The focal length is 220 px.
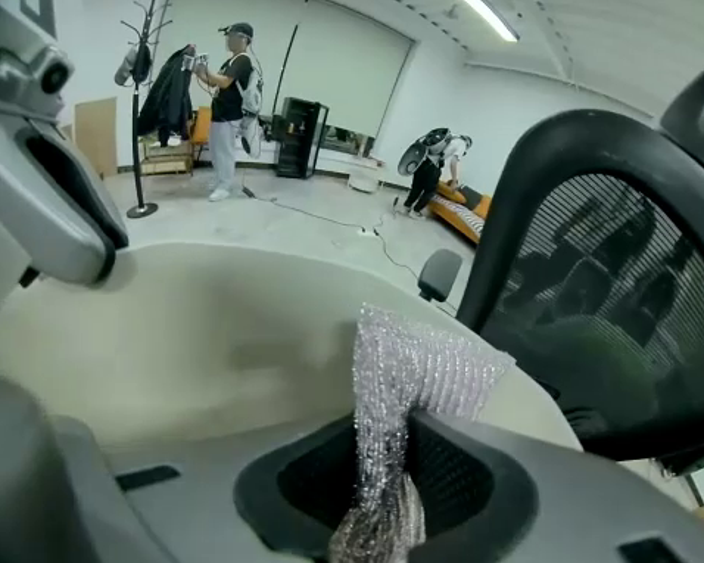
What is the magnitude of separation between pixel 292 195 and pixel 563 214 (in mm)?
2803

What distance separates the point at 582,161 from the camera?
0.267 ft

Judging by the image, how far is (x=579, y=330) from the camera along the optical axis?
137 millimetres

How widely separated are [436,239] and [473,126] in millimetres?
2226

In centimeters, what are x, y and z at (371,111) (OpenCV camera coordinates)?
(22.7, -286.6, 328.3)

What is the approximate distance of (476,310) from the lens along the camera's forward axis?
19.6 centimetres

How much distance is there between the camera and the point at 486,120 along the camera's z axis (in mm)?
2682

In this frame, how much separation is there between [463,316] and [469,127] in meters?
4.142

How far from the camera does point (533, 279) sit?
0.470 ft

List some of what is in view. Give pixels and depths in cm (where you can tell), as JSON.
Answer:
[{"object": "scrubber", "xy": [405, 388], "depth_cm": 8.7}, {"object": "coat stand", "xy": [137, 118]}, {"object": "pale pan wall", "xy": [178, 335]}, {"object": "black office chair", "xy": [663, 285]}]

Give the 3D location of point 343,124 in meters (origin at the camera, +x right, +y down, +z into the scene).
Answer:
(-0.215, -2.581, 3.330)

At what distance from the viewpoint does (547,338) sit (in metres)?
0.163

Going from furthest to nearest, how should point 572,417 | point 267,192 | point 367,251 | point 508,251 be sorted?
point 267,192 → point 367,251 → point 572,417 → point 508,251

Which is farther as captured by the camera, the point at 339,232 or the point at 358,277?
the point at 339,232

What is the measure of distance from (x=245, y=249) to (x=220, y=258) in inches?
0.55

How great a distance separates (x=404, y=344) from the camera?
0.310 ft

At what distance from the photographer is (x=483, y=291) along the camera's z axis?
0.181 metres

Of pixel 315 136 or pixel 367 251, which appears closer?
pixel 367 251
